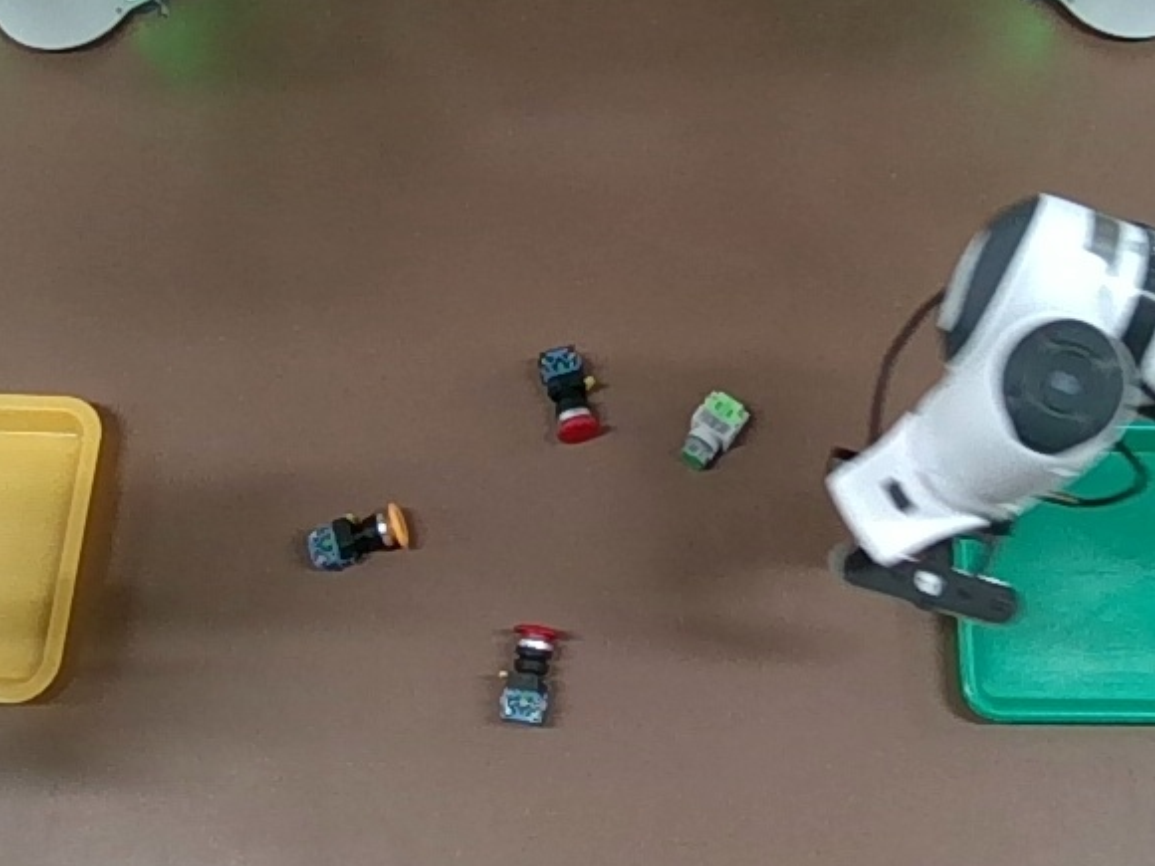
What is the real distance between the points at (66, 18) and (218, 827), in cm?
76.8
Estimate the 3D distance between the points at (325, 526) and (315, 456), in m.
0.073
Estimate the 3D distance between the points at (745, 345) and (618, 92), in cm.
28.3
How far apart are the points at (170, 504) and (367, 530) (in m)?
0.183
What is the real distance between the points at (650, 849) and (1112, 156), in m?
0.760
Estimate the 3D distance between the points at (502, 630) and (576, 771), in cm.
12.9
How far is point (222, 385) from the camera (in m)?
1.159
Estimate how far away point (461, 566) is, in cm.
109.9
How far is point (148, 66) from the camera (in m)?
1.275
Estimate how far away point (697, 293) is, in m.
1.182
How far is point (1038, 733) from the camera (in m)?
1.027
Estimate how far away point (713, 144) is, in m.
1.228
